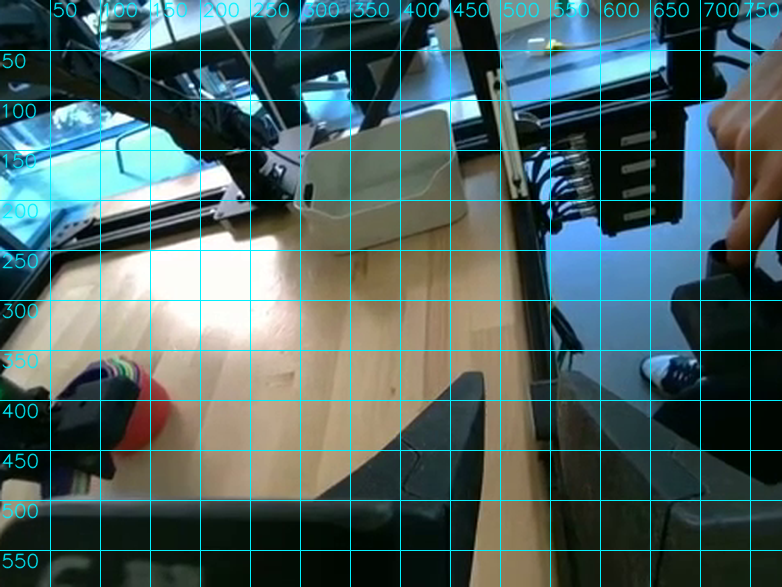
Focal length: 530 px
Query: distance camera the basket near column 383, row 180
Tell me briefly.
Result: It's roughly 71.1 cm from the lens.
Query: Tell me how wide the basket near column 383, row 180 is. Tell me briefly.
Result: Looks like 19.6 cm.
